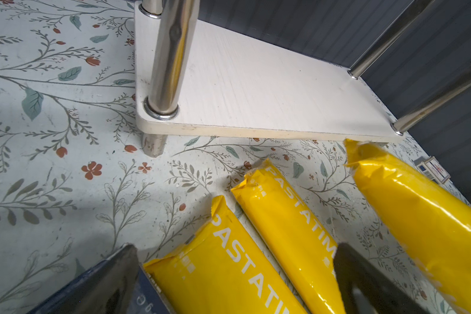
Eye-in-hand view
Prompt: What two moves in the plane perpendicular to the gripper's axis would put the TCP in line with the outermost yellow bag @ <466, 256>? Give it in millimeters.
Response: 148 mm to the right / 31 mm down.

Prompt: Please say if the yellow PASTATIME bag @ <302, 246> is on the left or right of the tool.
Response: Right.

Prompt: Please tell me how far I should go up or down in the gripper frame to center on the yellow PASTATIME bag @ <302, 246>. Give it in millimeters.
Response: 96 mm down.

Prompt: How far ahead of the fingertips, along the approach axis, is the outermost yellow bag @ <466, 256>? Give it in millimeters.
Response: 20 mm.

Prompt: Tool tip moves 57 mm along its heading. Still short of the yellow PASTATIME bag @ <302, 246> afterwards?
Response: Yes.

